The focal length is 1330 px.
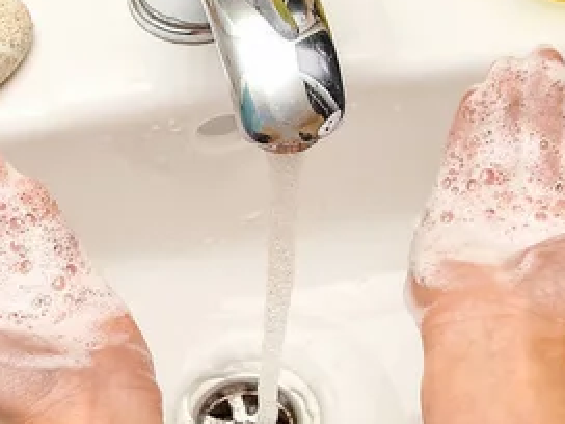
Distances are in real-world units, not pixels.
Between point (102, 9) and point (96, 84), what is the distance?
0.04 meters

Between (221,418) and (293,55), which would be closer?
(293,55)

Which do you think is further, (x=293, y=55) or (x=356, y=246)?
(x=356, y=246)

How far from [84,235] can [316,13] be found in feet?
0.62

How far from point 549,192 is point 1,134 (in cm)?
23

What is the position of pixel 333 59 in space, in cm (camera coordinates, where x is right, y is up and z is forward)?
(2, 5, 44)

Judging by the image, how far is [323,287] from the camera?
63 cm

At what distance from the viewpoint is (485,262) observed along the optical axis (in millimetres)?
554

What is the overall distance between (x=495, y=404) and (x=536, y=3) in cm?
18

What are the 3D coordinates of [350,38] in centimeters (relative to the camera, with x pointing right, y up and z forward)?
(3, 7, 56)

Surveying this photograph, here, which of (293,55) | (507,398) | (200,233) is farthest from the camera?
(200,233)

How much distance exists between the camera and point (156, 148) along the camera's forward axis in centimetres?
57

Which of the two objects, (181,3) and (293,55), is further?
(181,3)

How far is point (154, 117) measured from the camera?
1.82ft

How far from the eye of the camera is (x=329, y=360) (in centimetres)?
62

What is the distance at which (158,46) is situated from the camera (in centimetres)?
56

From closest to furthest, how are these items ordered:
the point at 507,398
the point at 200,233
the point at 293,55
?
the point at 293,55 → the point at 507,398 → the point at 200,233

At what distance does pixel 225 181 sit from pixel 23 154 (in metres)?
0.09

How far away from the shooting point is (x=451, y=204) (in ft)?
1.85

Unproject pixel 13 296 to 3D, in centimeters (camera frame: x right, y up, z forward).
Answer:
(-11, -3, 54)

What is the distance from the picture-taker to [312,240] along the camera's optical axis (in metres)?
0.63

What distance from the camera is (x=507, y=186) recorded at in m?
0.56

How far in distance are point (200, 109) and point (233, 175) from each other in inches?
1.9
